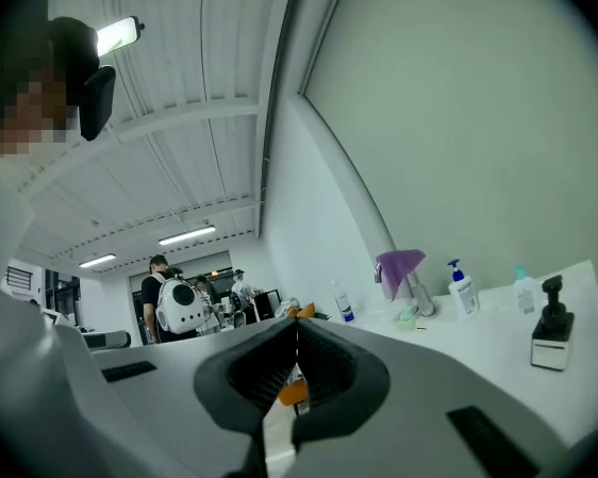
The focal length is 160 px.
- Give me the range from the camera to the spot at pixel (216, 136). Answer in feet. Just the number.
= 5.3
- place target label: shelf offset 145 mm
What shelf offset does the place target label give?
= 145 mm
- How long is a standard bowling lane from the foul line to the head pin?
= It's 60 feet, or about 18.3 metres.
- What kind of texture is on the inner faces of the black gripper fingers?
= ridged
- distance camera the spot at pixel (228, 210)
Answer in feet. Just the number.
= 9.5
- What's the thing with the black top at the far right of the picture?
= a pump dispenser
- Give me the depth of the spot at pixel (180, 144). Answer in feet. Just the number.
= 4.9
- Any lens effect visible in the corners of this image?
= dark vignetting, wide-angle distortion
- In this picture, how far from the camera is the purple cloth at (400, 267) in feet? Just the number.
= 1.5
